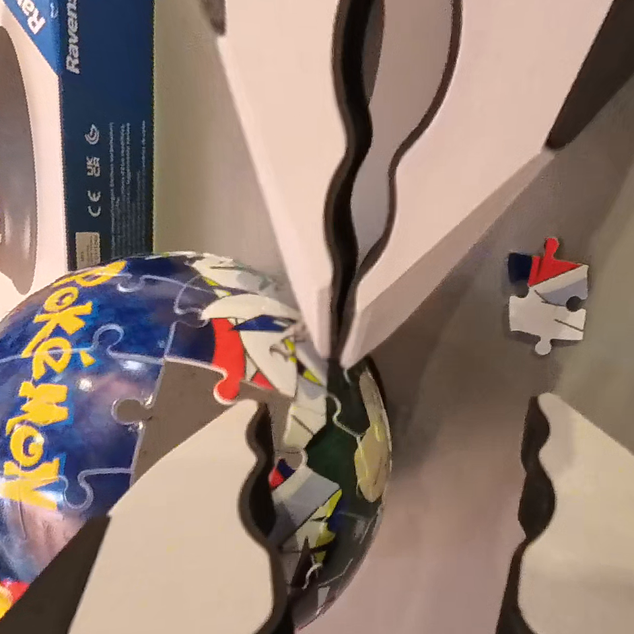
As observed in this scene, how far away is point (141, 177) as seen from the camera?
251 millimetres

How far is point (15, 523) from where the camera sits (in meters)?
0.123

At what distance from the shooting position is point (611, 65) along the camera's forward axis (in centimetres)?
8.7

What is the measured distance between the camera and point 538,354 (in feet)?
0.648

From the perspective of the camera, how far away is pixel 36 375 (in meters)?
0.131

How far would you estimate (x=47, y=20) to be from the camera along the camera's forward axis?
0.684 ft

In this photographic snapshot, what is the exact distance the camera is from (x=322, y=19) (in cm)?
9.9

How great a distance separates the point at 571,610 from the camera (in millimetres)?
61

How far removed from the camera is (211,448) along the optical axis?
0.347ft
